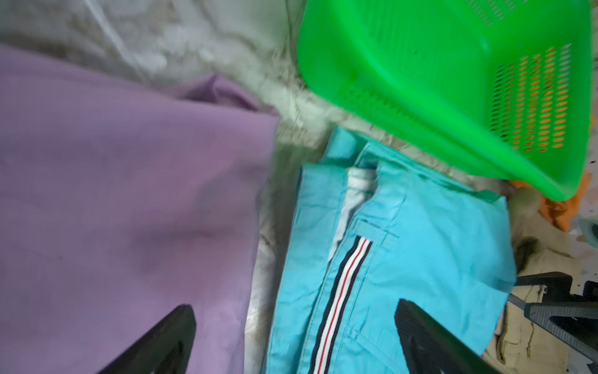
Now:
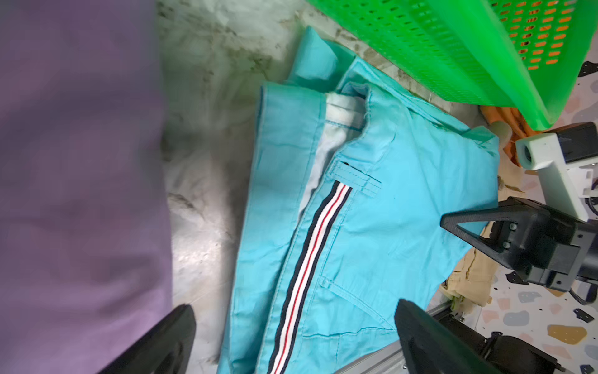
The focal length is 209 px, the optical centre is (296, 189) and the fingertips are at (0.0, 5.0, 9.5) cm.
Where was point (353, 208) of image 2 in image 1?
[375, 261]
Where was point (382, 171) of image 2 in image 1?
[399, 227]
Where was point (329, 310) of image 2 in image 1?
[357, 364]
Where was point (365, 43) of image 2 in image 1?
[389, 132]
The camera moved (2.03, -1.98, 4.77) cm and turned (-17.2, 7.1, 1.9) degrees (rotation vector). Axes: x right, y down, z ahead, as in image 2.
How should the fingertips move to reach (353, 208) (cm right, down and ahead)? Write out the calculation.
In image 1: (375, 261)
Lens distortion: small, but non-square pixels can throw off triangulation
Estimated depth ≈ 16.9 cm
Right of the camera = (x - centre x) × depth / focal length = (353 - 296) × 16.9 / 209 = 4.6 cm
Down from the camera = (y - centre y) × depth / focal length = (208 - 189) × 16.9 / 209 = 1.5 cm
From the fingertips = (right, down, depth) - fingertips = (4.6, 1.5, 16.9) - (0.0, 5.0, 9.5) = (4.6, -3.5, 7.4) cm
If I closed now, would that point be between the fingertips? no
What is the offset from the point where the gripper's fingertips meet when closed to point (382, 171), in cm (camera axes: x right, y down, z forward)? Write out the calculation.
In image 1: (399, 227)
Lens distortion: small, but non-square pixels can throw off triangulation
Estimated depth ≈ 16.9 cm
Right of the camera = (x - centre x) × depth / focal length = (382 - 296) × 16.9 / 209 = 7.0 cm
Down from the camera = (y - centre y) × depth / focal length = (171 - 189) × 16.9 / 209 = -1.5 cm
From the fingertips = (right, down, depth) - fingertips = (7.0, -1.5, 16.9) - (0.0, 5.0, 9.5) = (7.0, -6.5, 7.4) cm
If I closed now, would that point be between the fingertips? no
